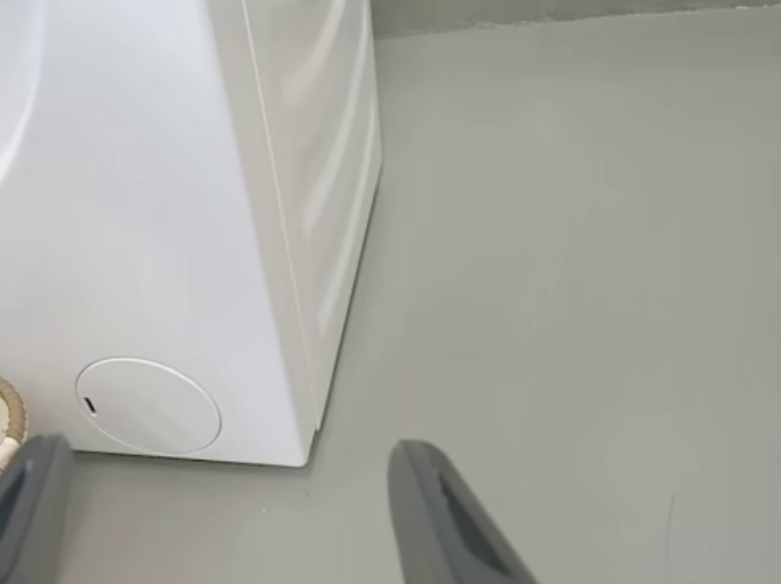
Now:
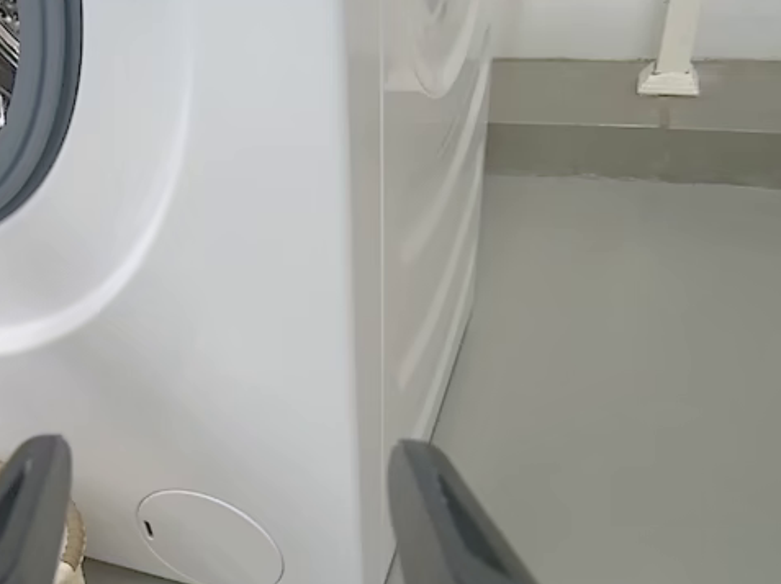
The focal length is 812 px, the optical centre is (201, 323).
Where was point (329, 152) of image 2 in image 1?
out of view
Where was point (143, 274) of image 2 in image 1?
[33, 140]
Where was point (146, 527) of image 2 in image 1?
[88, 404]
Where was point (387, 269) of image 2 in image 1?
[266, 102]
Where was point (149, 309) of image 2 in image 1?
[46, 177]
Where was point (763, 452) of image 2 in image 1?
[661, 252]
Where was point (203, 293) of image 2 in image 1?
[93, 150]
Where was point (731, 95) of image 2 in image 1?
out of view
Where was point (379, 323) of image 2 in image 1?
[266, 156]
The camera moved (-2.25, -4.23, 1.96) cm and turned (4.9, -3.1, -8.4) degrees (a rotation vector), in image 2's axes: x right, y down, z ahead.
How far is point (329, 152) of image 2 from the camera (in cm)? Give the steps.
Match in image 1: out of view, so can't triangulate
Estimated depth ≈ 32.3 cm
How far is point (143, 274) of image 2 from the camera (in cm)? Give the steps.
Match in image 1: (33, 140)
Lens distortion: small
With the camera's turn undone = (33, 140) rotated by (-4.9, 3.1, 8.4) degrees = (103, 194)
Parallax in y = 194 - 274 = -80 px
Pixels from centre = 194 - 323 = -129 px
Depth = (focal length × move down - pixels from centre × move ahead) / parallax = (812 × (-4.23) - (-129) × 1.96) / (-80) = (-3434.76 - (-252.84)) / (-80) = -3181.92 / (-80) = 39.8 cm
